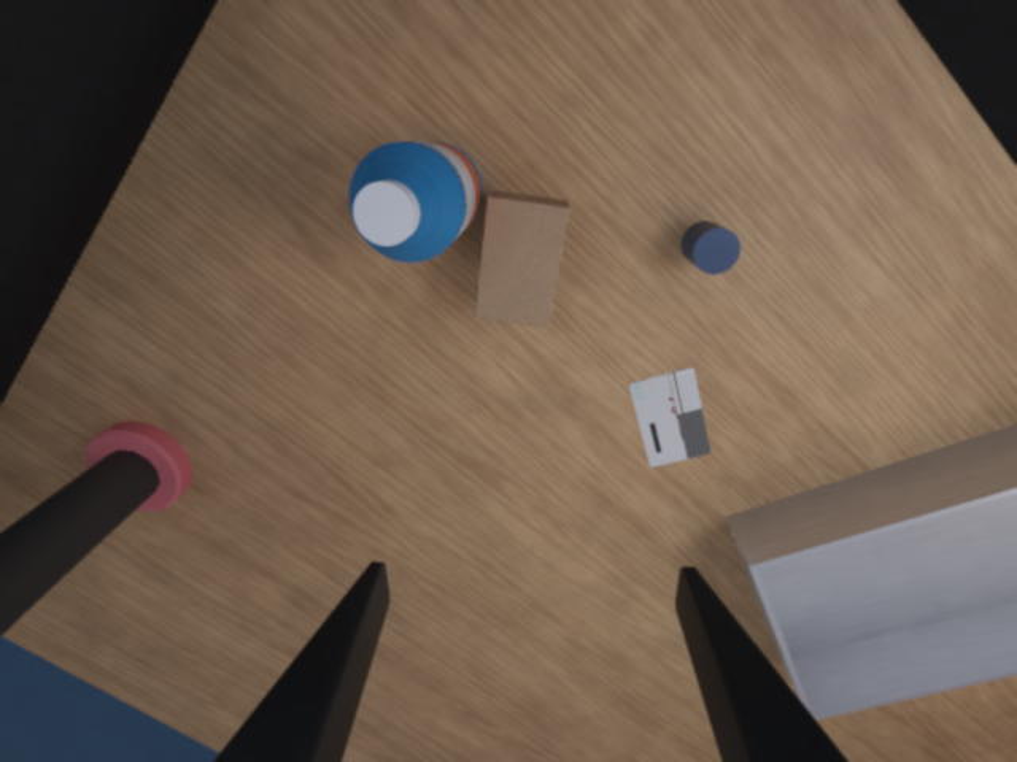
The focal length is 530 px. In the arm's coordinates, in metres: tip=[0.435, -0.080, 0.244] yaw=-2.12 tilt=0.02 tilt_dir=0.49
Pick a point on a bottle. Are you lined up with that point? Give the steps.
Bottle: at (418, 199)
Where the gripper would land: (539, 280)
Error right in the image ≈ -0.061 m
Error up in the image ≈ 0.061 m
Image right, in the arm's axes = (cos(yaw), sin(yaw)) = (cos(-2.12), sin(-2.12)) = (-0.522, -0.853)
Image up, in the arm's axes = (-sin(yaw), cos(yaw)) = (0.853, -0.522)
Move = error right · image right + error up · image up = -0.061 · (-0.522, -0.853) + 0.061 · (0.853, -0.522) = (0.084, 0.020) m
New position = tip + move = (0.435, -0.080) + (0.084, 0.020) = (0.519, -0.060) m
Distance to move = √(0.084² + 0.020²) = 0.086 m
Lined up (within 0.02 m)? 0.086 ≥ 0.02, so no
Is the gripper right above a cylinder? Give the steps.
Cylinder: at (711, 246)
Where the gripper would land: (539, 280)
Error right in the image ≈ 0.117 m
Error up in the image ≈ 0.019 m
Image right, in the arm's axes = (cos(yaw), sin(yaw)) = (cos(-2.12), sin(-2.12)) = (-0.522, -0.853)
Image up, in the arm's axes = (-sin(yaw), cos(yaw)) = (0.853, -0.522)
Move = error right · image right + error up · image up = 0.117 · (-0.522, -0.853) + 0.019 · (0.853, -0.522) = (-0.045, -0.110) m
New position = tip + move = (0.435, -0.080) + (-0.045, -0.110) = (0.390, -0.190) m
Distance to move = √((-0.045)² + (-0.110)²) = 0.119 m
Lined up (within 0.02 m)? 0.119 ≥ 0.02, so no
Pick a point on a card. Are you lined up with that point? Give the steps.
Card: at (671, 418)
Where the gripper would land: (539, 280)
Error right in the image ≈ 0.114 m
Error up in the image ≈ -0.132 m
Image right, in the arm's axes = (cos(yaw), sin(yaw)) = (cos(-2.12), sin(-2.12)) = (-0.522, -0.853)
Image up, in the arm's axes = (-sin(yaw), cos(yaw)) = (0.853, -0.522)
Move = error right · image right + error up · image up = 0.114 · (-0.522, -0.853) + (-0.132) · (0.853, -0.522) = (-0.172, -0.028) m
New position = tip + move = (0.435, -0.080) + (-0.172, -0.028) = (0.263, -0.108) m
Distance to move = √((-0.172)² + (-0.028)²) = 0.174 m
Lined up (within 0.02 m)? 0.174 ≥ 0.02, so no
